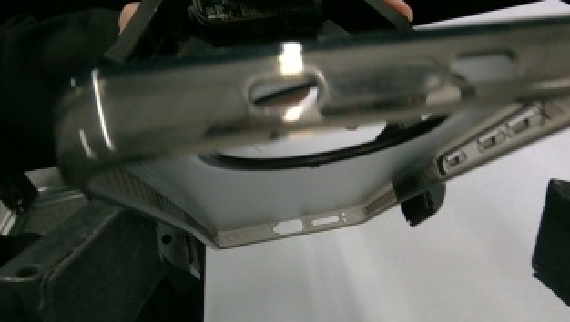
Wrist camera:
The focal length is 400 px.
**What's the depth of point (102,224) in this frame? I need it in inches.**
2.8

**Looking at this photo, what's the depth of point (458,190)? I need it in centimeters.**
29.2

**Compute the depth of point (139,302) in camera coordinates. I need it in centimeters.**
8.4

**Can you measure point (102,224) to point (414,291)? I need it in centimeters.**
20.7

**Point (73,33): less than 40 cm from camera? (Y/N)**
Y

